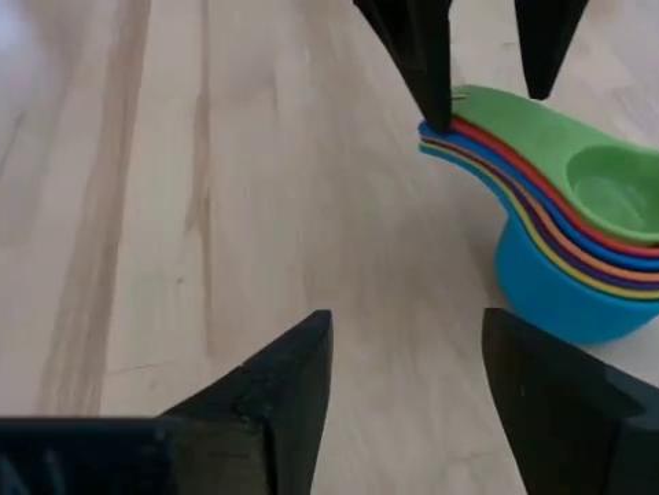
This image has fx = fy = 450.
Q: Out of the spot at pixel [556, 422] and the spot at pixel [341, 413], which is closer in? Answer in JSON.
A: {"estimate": "spot at pixel [556, 422]"}
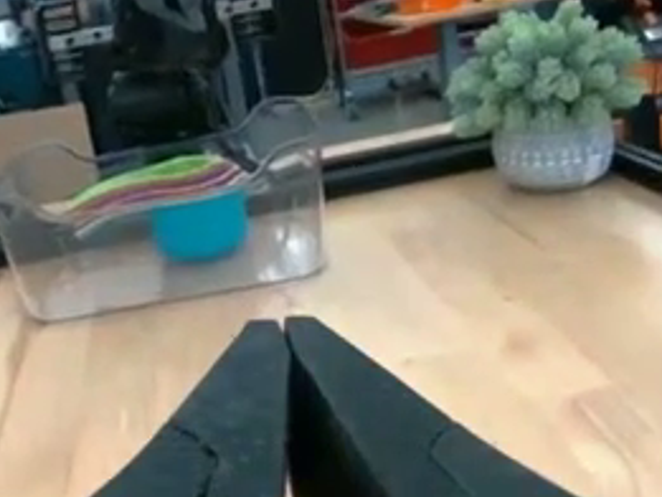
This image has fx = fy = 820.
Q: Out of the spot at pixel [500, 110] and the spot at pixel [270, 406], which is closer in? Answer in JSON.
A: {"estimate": "spot at pixel [270, 406]"}
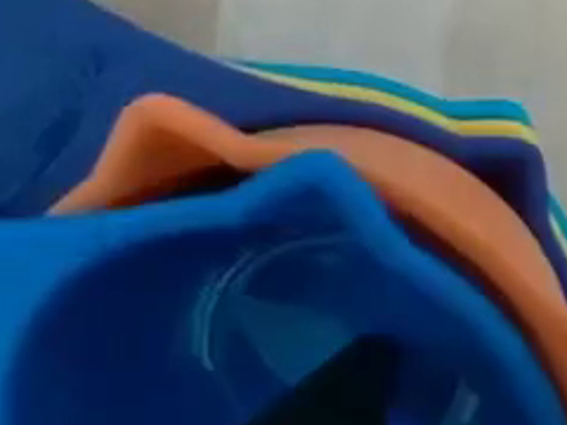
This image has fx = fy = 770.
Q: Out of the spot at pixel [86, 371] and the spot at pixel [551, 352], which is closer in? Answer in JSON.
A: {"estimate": "spot at pixel [551, 352]"}
